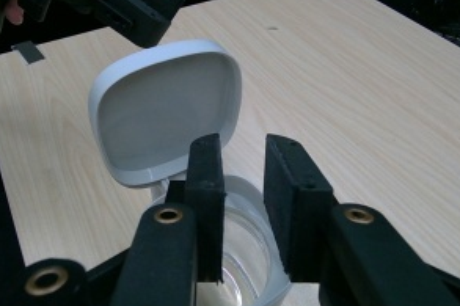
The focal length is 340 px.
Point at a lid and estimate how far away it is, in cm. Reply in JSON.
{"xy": [165, 93], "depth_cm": 15.5}
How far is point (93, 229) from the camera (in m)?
0.279
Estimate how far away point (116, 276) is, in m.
0.071
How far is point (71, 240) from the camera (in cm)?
27.2
